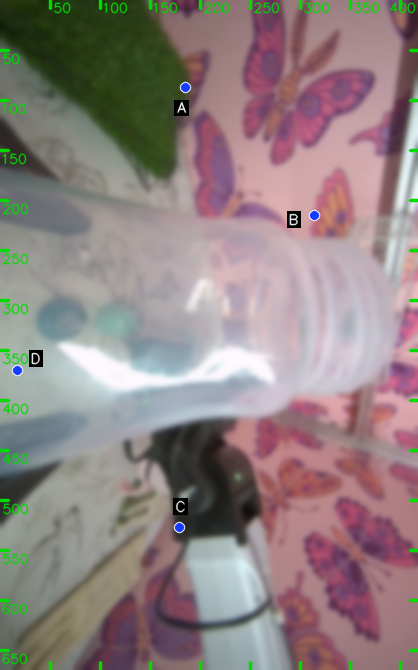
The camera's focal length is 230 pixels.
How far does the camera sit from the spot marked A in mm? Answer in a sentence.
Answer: The image puts the spot marked A at a depth of 432 mm.
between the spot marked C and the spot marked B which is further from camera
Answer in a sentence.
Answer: Depth comparison of the spot marked C and the spot marked B: the farther is the spot marked B.
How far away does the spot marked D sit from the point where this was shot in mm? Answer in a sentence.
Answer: Along the camera's viewing axis, the spot marked D is 89 mm out.
